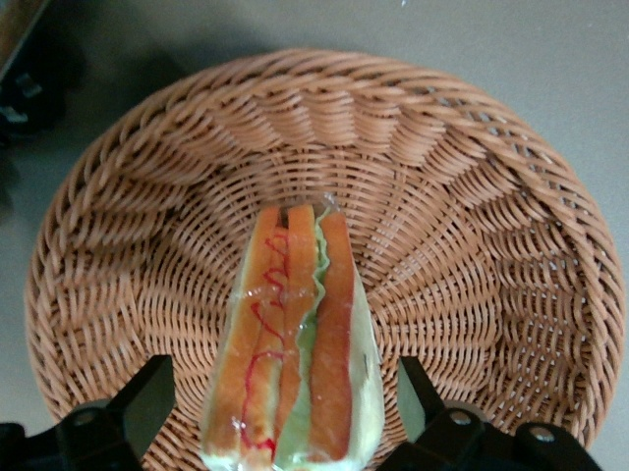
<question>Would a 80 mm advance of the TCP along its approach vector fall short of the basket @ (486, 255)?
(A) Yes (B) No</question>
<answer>B</answer>
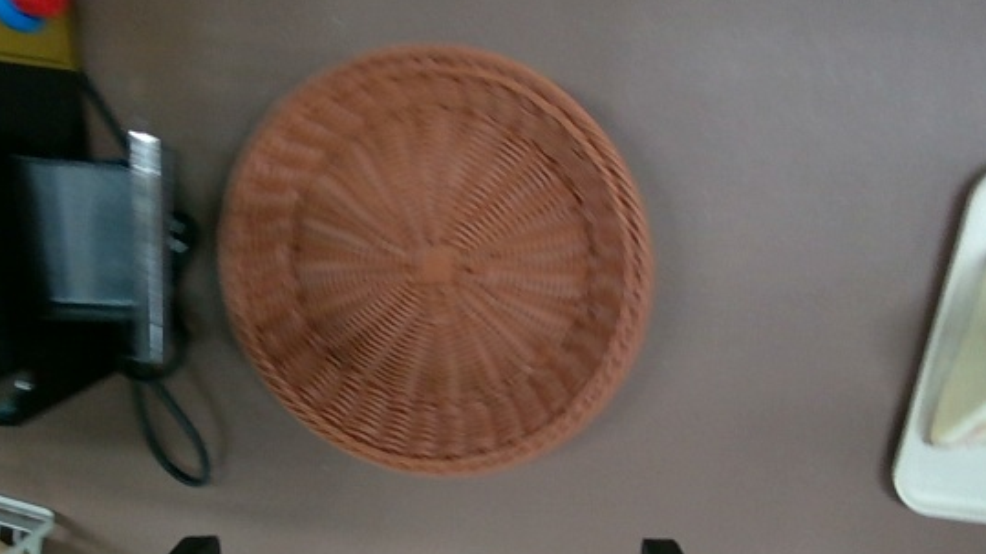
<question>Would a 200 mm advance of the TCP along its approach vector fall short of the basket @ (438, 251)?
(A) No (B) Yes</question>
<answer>B</answer>
